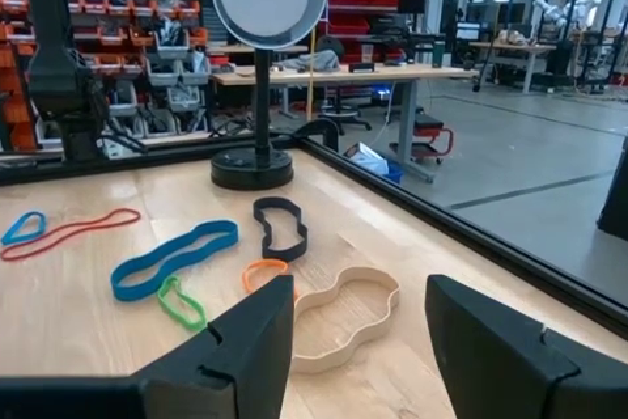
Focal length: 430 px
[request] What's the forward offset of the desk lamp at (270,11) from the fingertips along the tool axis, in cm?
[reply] That'd be 41.6 centimetres.
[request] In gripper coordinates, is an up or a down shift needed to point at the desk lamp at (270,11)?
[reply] Move up.
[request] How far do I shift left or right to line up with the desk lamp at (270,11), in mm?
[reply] Probably 63 millimetres left.
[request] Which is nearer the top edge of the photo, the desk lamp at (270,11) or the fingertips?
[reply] The desk lamp at (270,11) is closer to the top edge than the fingertips.
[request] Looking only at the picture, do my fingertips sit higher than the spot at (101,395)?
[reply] Yes.
